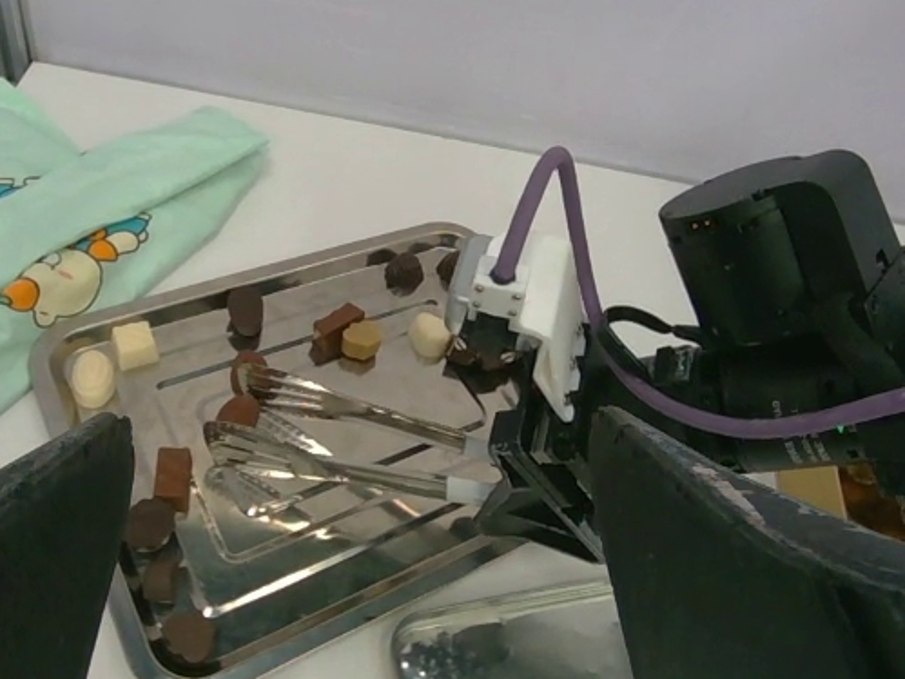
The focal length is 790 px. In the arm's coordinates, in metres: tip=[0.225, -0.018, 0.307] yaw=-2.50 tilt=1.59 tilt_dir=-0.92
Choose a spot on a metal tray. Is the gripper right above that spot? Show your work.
Metal tray: pixel (307, 556)
Going straight down, the gripper lands: below the image
Error right in the image ≈ 0.012 m
Error up in the image ≈ 0.108 m
Image right, in the arm's axes = (cos(yaw), sin(yaw)) = (cos(-2.50), sin(-2.50)) = (-0.801, -0.598)
Image up, in the arm's axes = (-sin(yaw), cos(yaw)) = (0.598, -0.801)
Move = error right · image right + error up · image up = 0.012 · (-0.801, -0.598) + 0.108 · (0.598, -0.801) = (0.055, -0.094) m
Target = tip + move = (0.225, -0.018) + (0.055, -0.094) = (0.280, -0.112) m
Length of the move = √(0.055² + (-0.094)²) = 0.109 m
Lined up (within 0.02 m)? 0.109 ≥ 0.02, so no
